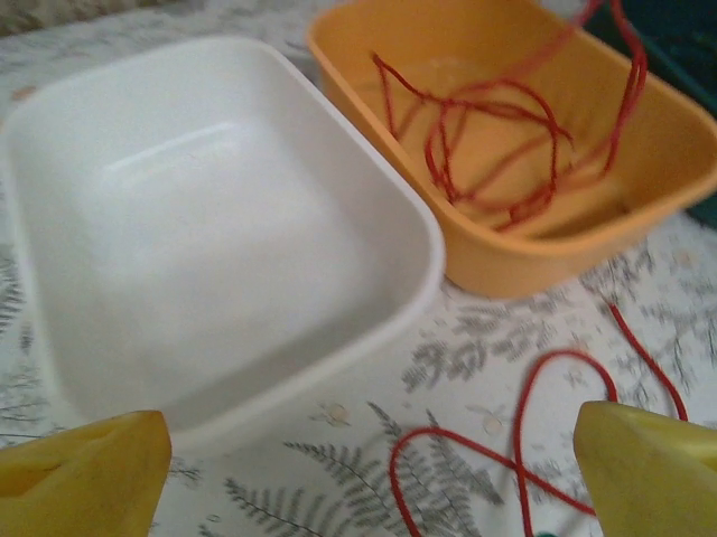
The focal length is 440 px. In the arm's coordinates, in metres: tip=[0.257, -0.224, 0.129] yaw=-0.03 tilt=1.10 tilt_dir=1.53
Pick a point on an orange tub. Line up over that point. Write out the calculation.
Orange tub: pixel (527, 263)
Spot straight below the gripper: (368, 509)
Gap right in the picture ≈ 0.069 m
Gap up in the picture ≈ 0.085 m
Picture right, in the arm's axes = (cos(yaw), sin(yaw)) = (cos(-0.03), sin(-0.03)) = (1.000, -0.030)
Picture up, in the arm's axes = (-sin(yaw), cos(yaw)) = (0.030, 1.000)
Move = gap right · picture right + gap up · picture up = 0.069 · (1.000, -0.030) + 0.085 · (0.030, 1.000) = (0.072, 0.083) m
Goal = tip + move = (0.257, -0.224) + (0.072, 0.083) = (0.329, -0.141) m
Distance to move = √(0.072² + 0.083²) = 0.110 m
Lined up before the move (within 0.02 m)? 0.110 ≥ 0.02, so no
